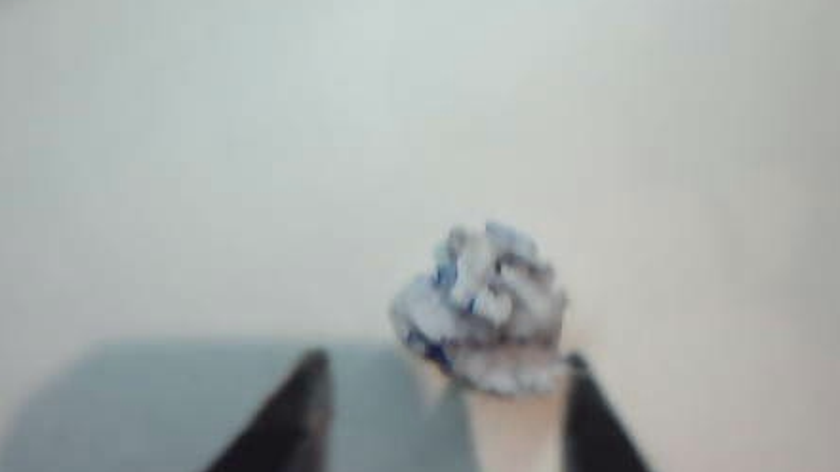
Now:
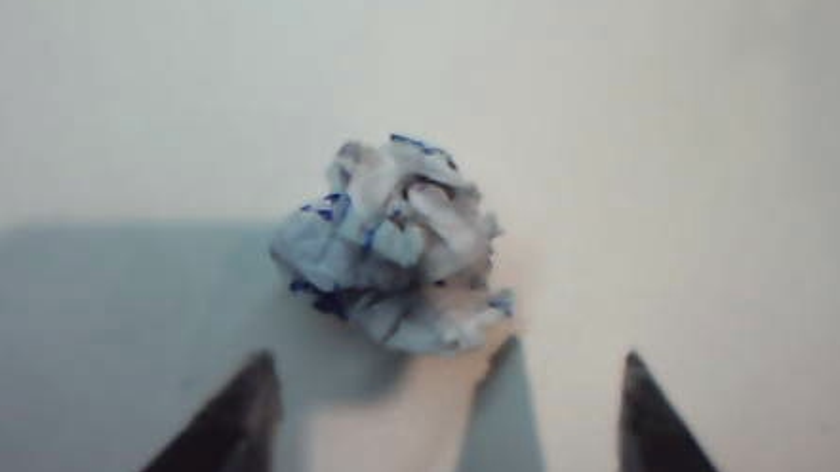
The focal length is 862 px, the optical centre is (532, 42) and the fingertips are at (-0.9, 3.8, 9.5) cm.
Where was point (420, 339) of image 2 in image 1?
[505, 383]
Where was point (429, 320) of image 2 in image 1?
[513, 369]
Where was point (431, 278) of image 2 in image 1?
[515, 335]
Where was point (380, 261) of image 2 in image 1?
[478, 319]
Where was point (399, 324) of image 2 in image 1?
[489, 370]
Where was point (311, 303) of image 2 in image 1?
[421, 353]
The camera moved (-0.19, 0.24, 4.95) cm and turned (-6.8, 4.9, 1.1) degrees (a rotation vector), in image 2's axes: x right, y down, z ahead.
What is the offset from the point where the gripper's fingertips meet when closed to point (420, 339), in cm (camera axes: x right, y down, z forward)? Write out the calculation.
In image 1: (505, 383)
Lens distortion: small
Without the rotation = (505, 383) rotated by (6.8, -4.9, -1.1) degrees = (439, 272)
Disparity in y = 272 − 339 = -67 px
Pixels from centre = 272 − 42 = 230 px
Depth = (focal length × move down − pixels from centre × move ahead) ÷ disparity = (862 × 0.24 − 230 × 4.95) ÷ (-67) = (206.88 − 1138.5) ÷ (-67) = -931.62 ÷ (-67) = 13.9 cm
Right of the camera = (x − centre x) × depth ÷ focal length = (420 − 532) × 13.9 ÷ 862 = -1.8 cm
Down from the camera = (y − centre y) × depth ÷ focal length = (339 − 42) × 13.9 ÷ 862 = 4.8 cm
Offset = (right, down, depth) − fingertips = (-1.8, 4.8, 13.9) − (-0.9, 3.8, 9.5) = (-0.9, 1.0, 4.4) cm
Would closing now pinch that exact spot? no
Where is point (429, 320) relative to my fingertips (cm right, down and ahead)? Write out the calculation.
In image 1: (513, 369)
Lens distortion: small
Without the rotation = (513, 369) rotated by (6.8, -4.9, -1.1) degrees = (446, 259)
Disparity in y = 259 − 320 = -61 px
Pixels from centre = 259 − 42 = 217 px
Depth = (focal length × move down − pixels from centre × move ahead) ÷ disparity = (862 × 0.24 − 217 × 4.95) ÷ (-61) = (206.88 − 1074.15) ÷ (-61) = -867.27 ÷ (-61) = 14.2 cm
Right of the camera = (x − centre x) × depth ÷ focal length = (429 − 532) × 14.2 ÷ 862 = -1.7 cm
Down from the camera = (y − centre y) × depth ÷ focal length = (320 − 42) × 14.2 ÷ 862 = 4.6 cm
Offset = (right, down, depth) − fingertips = (-1.7, 4.6, 14.2) − (-0.9, 3.8, 9.5) = (-0.8, 0.8, 4.7) cm
Would closing now pinch that exact spot? no
